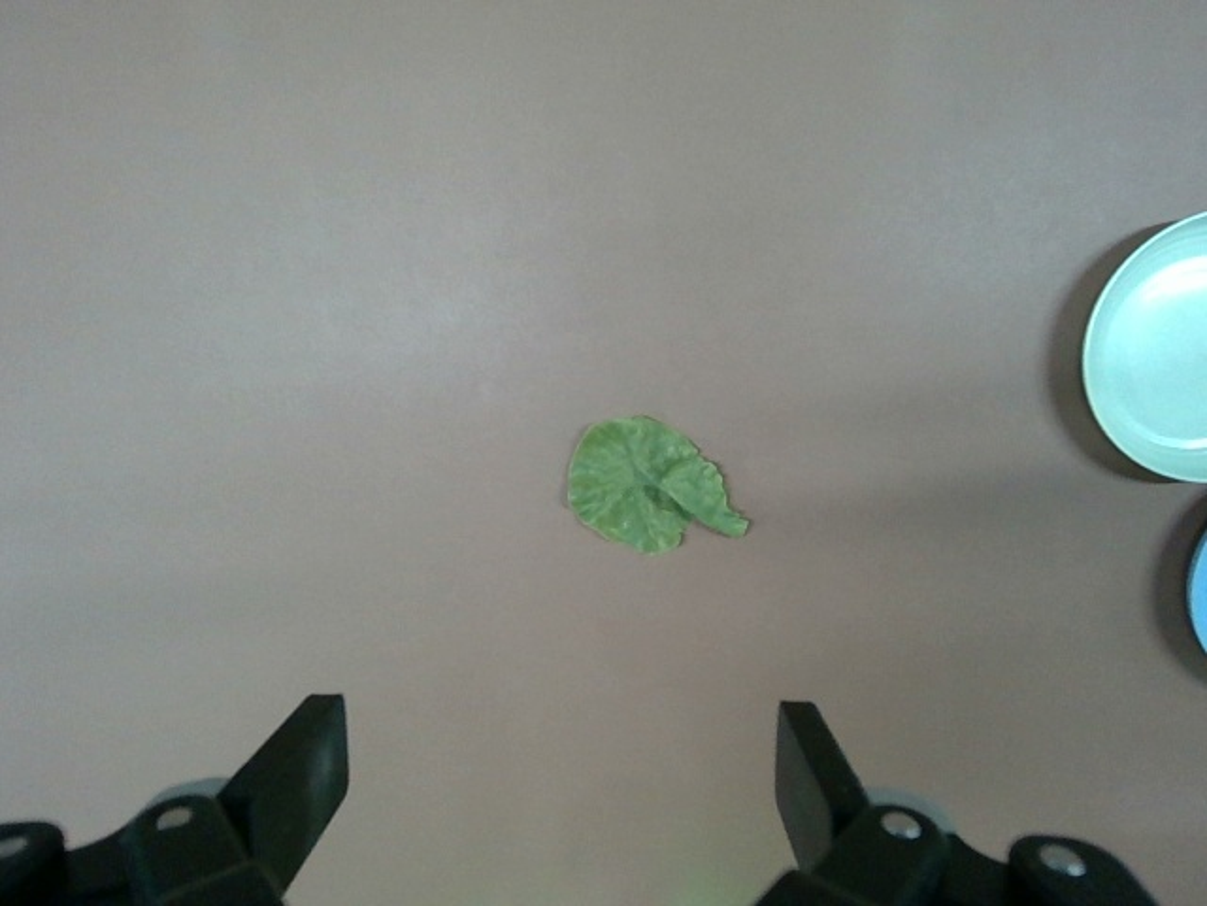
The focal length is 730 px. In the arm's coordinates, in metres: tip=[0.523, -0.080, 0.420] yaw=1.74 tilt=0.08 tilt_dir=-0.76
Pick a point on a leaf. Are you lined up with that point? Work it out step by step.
Leaf: pixel (644, 480)
Where the gripper would land: (628, 469)
Error right in the picture ≈ 0.012 m
Error up in the picture ≈ -0.008 m
Picture right, in the arm's axes = (cos(yaw), sin(yaw)) = (cos(1.74), sin(1.74)) = (-0.168, 0.986)
Picture up, in the arm's axes = (-sin(yaw), cos(yaw)) = (-0.986, -0.168)
Move = error right × picture right + error up × picture up = 0.012 × (-0.168, 0.986) + (-0.008) × (-0.986, -0.168) = (0.006, 0.013) m
New position = tip + move = (0.523, -0.080) + (0.006, 0.013) = (0.529, -0.067) m
Length of the move = √(0.006² + 0.013²) = 0.014 m
Lined up (within 0.02 m)? 0.014 < 0.02, so yes
